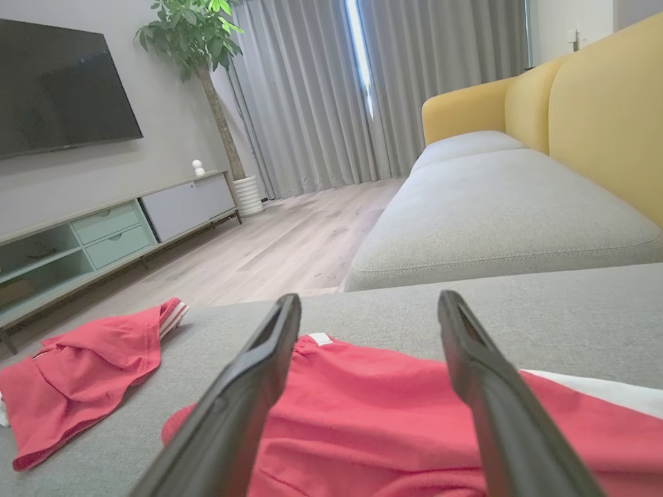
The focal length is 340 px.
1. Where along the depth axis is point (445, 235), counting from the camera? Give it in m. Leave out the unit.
0.619
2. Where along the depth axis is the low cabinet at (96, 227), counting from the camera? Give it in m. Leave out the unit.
2.052
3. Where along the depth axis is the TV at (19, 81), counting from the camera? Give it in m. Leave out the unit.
2.023
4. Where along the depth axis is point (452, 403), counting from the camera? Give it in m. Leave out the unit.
0.196
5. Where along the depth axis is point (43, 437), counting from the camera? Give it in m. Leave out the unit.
0.314
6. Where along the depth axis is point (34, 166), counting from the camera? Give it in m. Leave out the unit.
2.115
